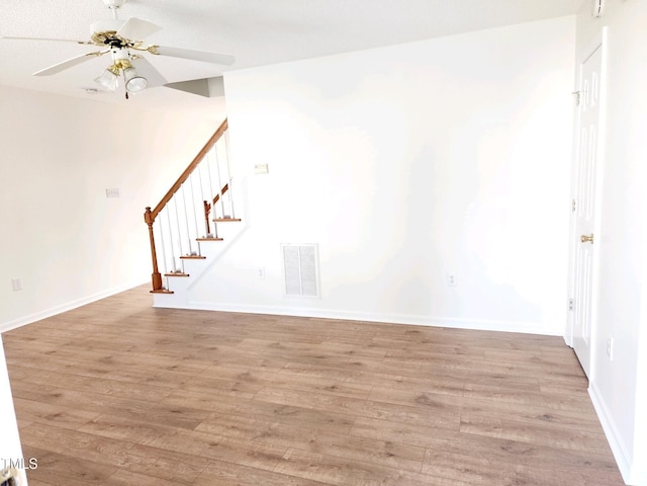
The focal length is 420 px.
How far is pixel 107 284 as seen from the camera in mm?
5539

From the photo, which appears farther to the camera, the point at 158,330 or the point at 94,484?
the point at 158,330

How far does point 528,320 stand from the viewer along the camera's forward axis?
11.8 ft

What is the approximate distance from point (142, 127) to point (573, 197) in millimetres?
5394

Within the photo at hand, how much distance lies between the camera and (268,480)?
1981 millimetres

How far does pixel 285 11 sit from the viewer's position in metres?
2.85

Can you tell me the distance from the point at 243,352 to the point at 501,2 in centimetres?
320

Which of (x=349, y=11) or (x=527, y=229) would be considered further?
(x=527, y=229)

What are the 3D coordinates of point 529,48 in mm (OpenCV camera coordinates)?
(1602, -1515, 3295)

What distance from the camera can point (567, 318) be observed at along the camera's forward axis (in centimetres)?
339

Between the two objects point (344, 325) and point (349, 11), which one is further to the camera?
point (344, 325)

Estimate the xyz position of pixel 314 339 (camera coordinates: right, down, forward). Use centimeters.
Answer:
(-8, 85, 371)

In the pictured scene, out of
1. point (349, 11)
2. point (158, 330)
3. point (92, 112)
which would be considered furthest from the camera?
point (92, 112)

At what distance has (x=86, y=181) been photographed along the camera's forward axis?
5.20 metres

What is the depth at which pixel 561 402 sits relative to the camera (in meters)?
2.51

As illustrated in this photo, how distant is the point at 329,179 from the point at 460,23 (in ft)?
5.51

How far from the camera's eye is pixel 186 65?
399 centimetres

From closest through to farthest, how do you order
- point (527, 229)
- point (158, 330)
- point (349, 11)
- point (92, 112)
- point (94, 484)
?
point (94, 484), point (349, 11), point (527, 229), point (158, 330), point (92, 112)

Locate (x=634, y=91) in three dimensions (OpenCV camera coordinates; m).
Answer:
(1.41, -0.69, 1.92)

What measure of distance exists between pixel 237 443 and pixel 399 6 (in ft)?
9.45

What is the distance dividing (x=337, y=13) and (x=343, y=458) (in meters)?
2.76

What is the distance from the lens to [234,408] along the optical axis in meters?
2.63

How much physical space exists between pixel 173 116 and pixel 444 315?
5040mm
